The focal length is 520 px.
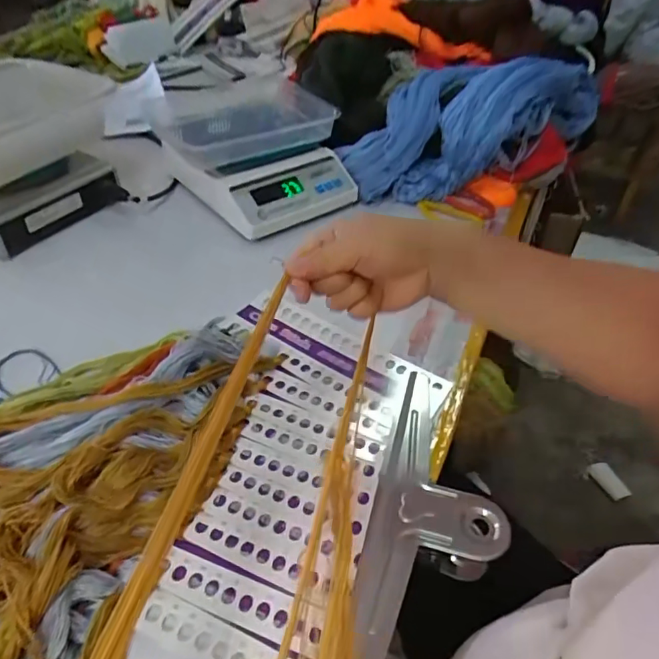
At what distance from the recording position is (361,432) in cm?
47.4

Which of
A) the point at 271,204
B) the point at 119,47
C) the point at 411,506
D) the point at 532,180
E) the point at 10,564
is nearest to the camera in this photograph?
the point at 10,564

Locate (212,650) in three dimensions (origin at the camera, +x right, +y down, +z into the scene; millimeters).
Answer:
(-77, 213, 342)

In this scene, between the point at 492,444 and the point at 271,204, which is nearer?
the point at 271,204

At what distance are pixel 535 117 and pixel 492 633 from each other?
2.060 ft

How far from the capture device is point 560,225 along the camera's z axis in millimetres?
1221

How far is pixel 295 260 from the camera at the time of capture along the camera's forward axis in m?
0.394

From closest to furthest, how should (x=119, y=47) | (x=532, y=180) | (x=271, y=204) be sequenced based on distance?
(x=271, y=204) < (x=532, y=180) < (x=119, y=47)

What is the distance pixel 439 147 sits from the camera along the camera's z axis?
0.770 metres

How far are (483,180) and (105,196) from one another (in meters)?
0.530

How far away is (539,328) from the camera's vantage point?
38.1 cm

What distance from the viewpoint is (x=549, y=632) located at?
0.325 meters

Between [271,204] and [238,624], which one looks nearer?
[238,624]

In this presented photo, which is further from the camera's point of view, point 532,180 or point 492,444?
point 492,444

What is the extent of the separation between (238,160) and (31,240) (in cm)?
28.0

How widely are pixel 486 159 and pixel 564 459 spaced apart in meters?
0.723

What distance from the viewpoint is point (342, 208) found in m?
0.726

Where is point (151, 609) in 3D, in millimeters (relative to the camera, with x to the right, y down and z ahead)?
(-123, 194, 357)

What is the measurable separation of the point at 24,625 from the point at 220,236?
1.697ft

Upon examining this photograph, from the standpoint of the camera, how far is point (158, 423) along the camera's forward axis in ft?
1.397

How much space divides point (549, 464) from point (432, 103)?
0.806 metres

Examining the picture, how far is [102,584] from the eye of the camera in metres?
0.350

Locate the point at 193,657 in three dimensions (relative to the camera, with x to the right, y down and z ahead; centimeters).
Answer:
(-8.9, 21.5, 33.9)
